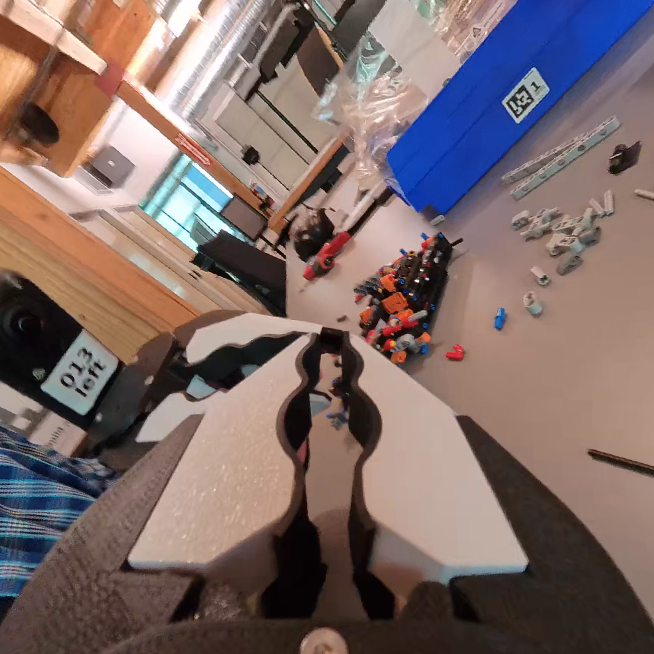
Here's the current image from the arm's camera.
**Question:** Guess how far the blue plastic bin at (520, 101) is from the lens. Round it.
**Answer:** 46 cm

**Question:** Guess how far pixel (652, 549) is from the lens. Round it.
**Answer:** 13 cm

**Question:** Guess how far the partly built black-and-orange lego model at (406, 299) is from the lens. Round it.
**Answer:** 37 cm

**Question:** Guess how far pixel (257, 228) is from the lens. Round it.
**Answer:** 293 cm

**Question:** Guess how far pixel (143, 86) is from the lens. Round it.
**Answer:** 518 cm

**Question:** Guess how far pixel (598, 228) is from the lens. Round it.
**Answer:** 27 cm

